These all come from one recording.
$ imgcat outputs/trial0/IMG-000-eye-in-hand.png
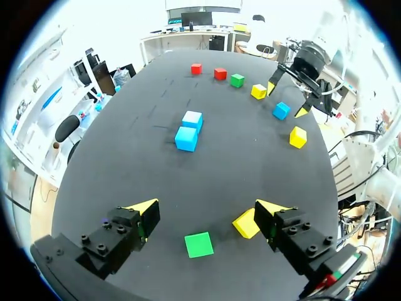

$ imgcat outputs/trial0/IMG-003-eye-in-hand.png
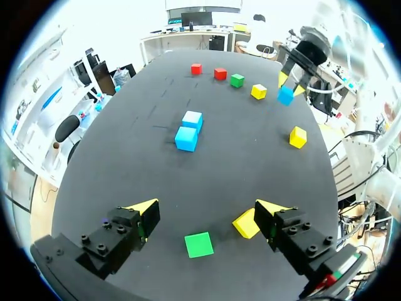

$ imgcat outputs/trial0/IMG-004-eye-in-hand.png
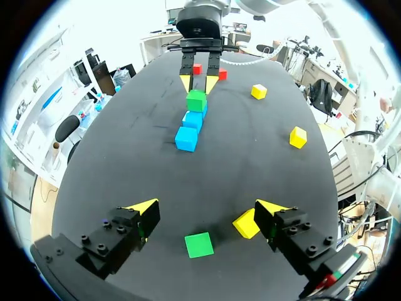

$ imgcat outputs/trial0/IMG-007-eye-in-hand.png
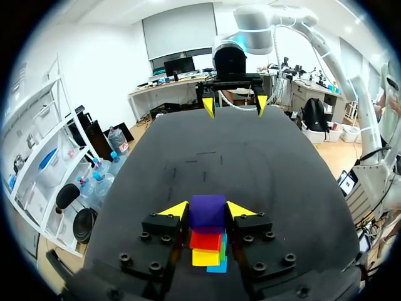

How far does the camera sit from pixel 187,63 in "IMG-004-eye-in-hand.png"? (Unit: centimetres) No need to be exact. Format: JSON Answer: {"answer_cm": 20}
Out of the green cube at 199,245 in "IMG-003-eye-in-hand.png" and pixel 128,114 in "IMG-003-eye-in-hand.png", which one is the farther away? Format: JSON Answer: {"answer": "pixel 128,114 in \"IMG-003-eye-in-hand.png\""}
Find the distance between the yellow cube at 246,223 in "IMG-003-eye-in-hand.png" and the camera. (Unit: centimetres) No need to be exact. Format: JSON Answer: {"answer_cm": 14}
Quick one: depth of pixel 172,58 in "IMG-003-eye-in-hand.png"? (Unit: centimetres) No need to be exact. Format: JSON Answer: {"answer_cm": 52}
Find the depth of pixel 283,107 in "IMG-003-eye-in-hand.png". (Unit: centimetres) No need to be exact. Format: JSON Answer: {"answer_cm": 31}
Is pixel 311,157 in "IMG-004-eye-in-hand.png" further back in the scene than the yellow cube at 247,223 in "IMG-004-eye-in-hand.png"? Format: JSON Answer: {"answer": true}
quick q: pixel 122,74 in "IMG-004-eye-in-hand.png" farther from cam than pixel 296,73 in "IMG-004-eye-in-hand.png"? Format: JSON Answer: {"answer": false}
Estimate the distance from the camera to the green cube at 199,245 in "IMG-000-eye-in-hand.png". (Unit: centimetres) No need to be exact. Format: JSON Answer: {"answer_cm": 13}
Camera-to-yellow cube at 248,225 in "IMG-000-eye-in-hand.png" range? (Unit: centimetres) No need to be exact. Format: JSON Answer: {"answer_cm": 14}
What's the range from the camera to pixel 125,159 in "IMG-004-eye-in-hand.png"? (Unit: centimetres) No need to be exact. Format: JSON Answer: {"answer_cm": 22}
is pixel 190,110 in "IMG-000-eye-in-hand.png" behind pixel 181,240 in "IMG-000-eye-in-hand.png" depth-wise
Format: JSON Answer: {"answer": true}
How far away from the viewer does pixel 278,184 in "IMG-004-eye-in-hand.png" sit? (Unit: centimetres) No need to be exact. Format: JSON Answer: {"answer_cm": 20}
